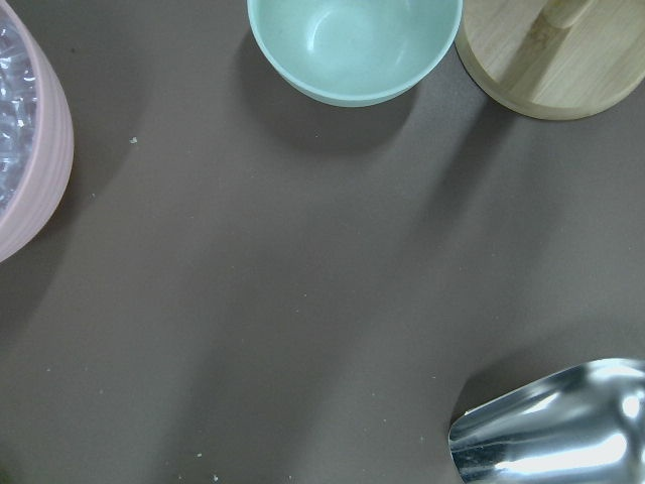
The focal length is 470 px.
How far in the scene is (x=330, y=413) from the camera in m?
0.322

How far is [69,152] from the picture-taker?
0.293 meters

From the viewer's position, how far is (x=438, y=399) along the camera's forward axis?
32.2 centimetres

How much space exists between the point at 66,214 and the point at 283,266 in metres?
0.164

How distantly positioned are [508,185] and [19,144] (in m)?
0.319

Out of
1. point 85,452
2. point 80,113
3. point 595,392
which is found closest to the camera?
point 595,392

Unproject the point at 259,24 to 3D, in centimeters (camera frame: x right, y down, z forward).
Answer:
(-4.1, -13.7, 29.5)

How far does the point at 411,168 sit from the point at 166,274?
19.2 centimetres

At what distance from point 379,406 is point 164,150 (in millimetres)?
239

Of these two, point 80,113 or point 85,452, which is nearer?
point 85,452

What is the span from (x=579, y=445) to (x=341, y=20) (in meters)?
0.333

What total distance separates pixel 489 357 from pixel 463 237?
0.085 m

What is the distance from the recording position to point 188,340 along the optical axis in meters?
0.329

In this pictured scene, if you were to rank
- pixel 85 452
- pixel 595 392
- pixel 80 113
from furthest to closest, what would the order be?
1. pixel 80 113
2. pixel 85 452
3. pixel 595 392

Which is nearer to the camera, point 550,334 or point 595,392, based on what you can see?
point 595,392

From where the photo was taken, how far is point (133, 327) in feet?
1.085

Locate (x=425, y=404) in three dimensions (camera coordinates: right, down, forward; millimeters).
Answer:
(70, 113, 322)

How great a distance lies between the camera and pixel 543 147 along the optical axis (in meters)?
0.337

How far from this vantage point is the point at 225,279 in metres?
0.333

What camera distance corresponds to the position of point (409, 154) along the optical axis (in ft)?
1.111

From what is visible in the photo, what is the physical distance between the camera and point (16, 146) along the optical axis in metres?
0.276

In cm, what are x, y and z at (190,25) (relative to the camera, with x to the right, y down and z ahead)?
(-10.0, -16.2, 35.1)
